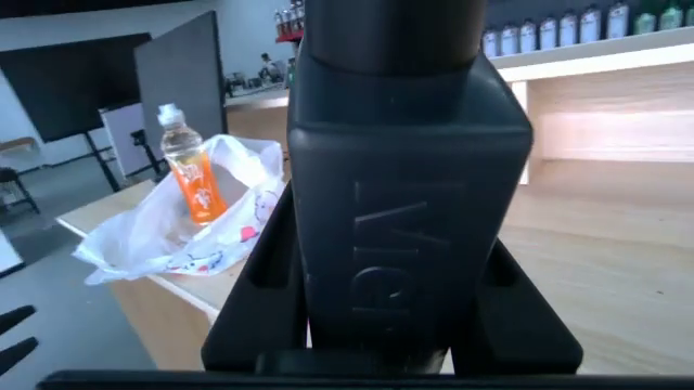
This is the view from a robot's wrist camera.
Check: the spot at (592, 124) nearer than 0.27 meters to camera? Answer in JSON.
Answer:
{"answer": false}
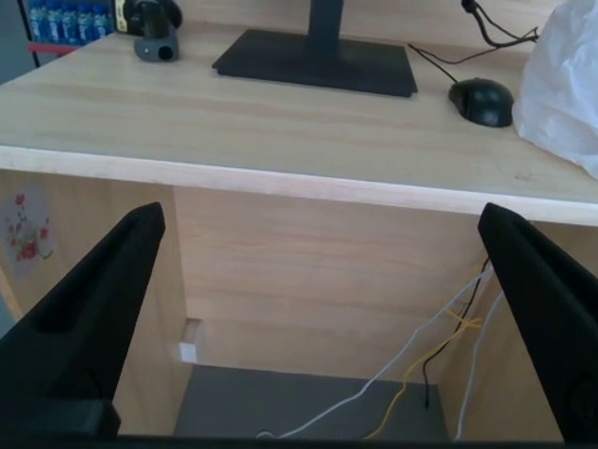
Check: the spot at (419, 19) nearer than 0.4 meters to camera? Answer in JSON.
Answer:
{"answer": false}
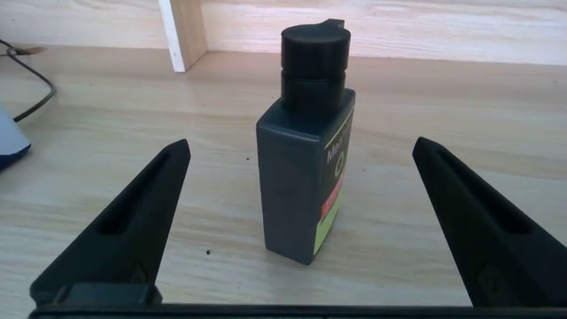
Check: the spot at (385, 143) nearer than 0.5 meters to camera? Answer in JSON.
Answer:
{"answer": true}
